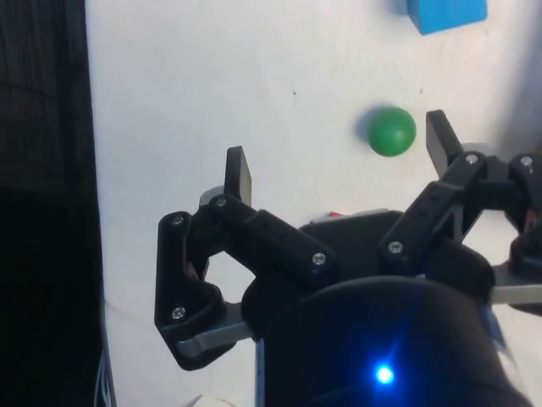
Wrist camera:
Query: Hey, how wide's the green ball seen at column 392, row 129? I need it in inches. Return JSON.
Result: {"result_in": 1.6}
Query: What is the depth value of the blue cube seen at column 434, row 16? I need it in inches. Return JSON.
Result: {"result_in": 14.9}
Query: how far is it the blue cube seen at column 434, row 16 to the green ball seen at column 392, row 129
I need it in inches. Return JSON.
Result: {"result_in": 4.0}
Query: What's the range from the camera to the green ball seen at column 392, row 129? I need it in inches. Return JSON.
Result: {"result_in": 17.7}
